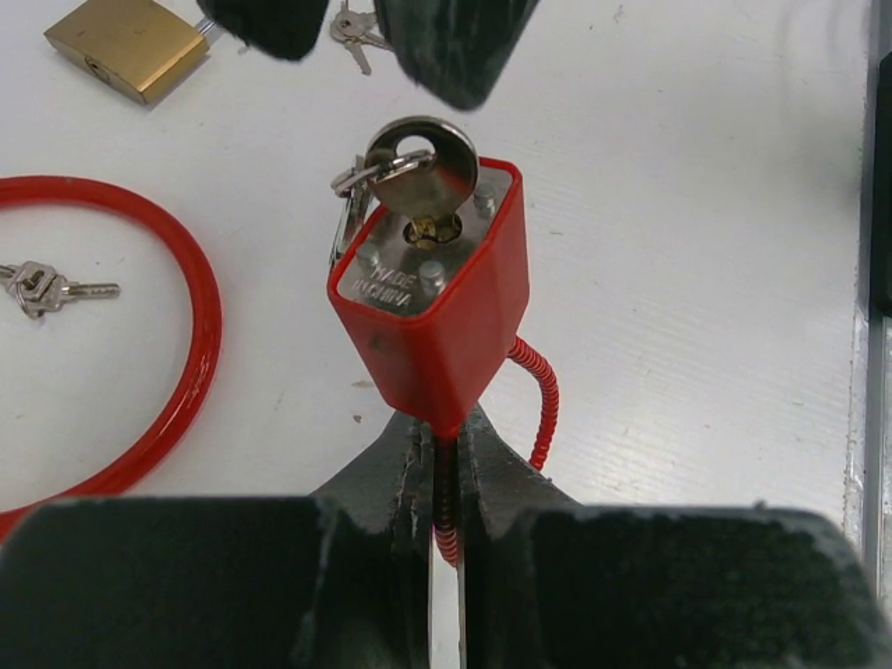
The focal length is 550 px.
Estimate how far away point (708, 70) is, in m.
0.343
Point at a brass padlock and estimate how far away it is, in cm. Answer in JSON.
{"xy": [134, 45], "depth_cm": 28.7}
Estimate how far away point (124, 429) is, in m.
0.238
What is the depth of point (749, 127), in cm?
33.0
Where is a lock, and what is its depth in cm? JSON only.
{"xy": [428, 286], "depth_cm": 7.2}
